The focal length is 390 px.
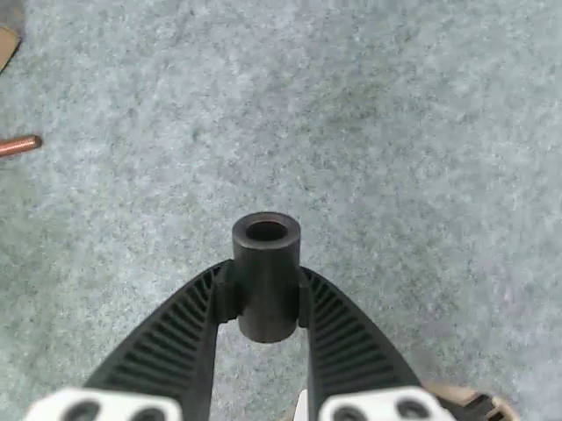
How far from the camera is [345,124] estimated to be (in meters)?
0.25

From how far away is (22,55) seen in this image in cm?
28.7

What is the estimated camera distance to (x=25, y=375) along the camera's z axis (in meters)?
0.27

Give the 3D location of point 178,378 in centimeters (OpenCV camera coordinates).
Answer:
(-2.3, 3.6, 8.4)

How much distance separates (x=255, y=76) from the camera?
26.0cm

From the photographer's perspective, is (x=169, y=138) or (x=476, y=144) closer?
(x=476, y=144)

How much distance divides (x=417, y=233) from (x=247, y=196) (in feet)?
0.36

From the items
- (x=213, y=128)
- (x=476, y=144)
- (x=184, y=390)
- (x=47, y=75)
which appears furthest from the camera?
(x=47, y=75)

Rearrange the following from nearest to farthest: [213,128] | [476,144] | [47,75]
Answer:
1. [476,144]
2. [213,128]
3. [47,75]

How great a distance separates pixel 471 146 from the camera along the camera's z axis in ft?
0.78

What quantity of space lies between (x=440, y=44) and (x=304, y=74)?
85 millimetres

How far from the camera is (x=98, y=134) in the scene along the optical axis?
0.27 m

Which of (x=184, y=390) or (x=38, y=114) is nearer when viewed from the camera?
(x=184, y=390)

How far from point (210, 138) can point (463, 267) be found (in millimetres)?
177

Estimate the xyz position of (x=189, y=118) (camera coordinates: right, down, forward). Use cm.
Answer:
(-6.7, -6.2, 26.5)

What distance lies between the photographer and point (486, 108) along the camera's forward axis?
0.24m

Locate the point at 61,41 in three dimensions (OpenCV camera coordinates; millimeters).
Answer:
(-163, -121, 282)

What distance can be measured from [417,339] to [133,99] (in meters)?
0.24

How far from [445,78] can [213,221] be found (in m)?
0.17

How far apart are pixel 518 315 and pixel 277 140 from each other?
0.581 ft

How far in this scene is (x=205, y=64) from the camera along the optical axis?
10.43 inches

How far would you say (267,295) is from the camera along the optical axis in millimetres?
119
